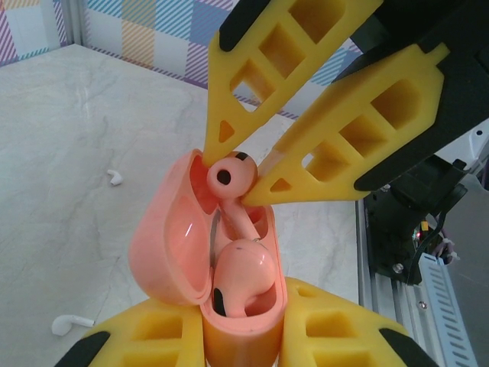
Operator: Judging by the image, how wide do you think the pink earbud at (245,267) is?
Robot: Approximately 0.014 m
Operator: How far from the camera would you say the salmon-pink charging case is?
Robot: Approximately 0.063 m
